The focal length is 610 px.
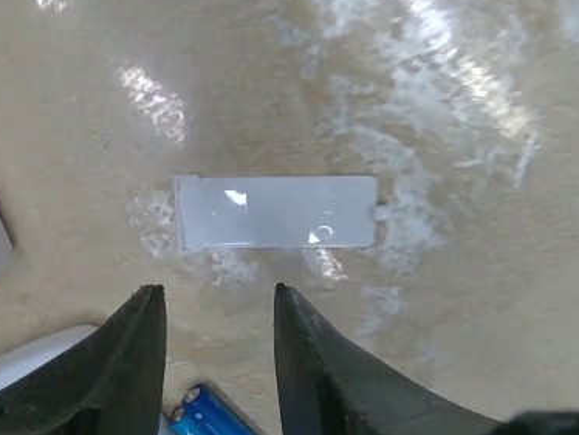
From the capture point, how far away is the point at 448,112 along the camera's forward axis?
0.591 ft

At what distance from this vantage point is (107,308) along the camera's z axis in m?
0.206

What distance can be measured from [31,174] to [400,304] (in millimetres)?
127

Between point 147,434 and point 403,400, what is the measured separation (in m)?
0.052

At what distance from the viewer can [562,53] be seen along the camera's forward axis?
0.174 meters

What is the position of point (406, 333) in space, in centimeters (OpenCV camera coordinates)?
(3.9, 4.0, 21.2)

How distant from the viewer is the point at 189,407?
8.45 inches

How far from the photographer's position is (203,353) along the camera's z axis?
0.705 ft

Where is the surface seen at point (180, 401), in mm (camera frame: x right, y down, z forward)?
(-41, 69, 224)

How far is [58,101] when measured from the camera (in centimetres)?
17.6

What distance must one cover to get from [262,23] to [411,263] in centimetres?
8.9

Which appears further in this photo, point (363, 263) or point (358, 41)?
point (363, 263)

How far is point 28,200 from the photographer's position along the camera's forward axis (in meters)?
0.189

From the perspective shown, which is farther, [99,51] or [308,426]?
[99,51]

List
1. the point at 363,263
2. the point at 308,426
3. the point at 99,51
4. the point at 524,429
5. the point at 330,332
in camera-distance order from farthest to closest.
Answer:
the point at 363,263 > the point at 99,51 > the point at 330,332 > the point at 308,426 > the point at 524,429

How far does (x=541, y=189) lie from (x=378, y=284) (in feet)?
0.186

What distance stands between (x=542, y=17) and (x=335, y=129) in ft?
0.203

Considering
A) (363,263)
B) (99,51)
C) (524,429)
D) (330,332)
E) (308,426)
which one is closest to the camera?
(524,429)

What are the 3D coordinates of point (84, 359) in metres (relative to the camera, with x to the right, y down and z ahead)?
(-0.032, 0.022, 0.092)

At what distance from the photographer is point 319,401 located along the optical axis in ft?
0.263

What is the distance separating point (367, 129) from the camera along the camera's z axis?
7.17 inches

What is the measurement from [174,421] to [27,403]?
153mm
